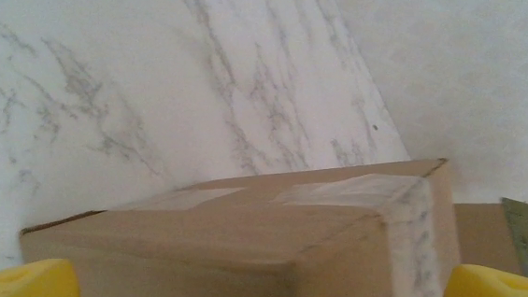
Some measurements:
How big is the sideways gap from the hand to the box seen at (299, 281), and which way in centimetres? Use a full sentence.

Laterally, the box seen at (299, 281) lies away from the gripper tips by 0.8 cm to the right.

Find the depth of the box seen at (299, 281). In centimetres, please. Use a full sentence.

The estimated depth of the box seen at (299, 281) from the camera is 7.5 cm.

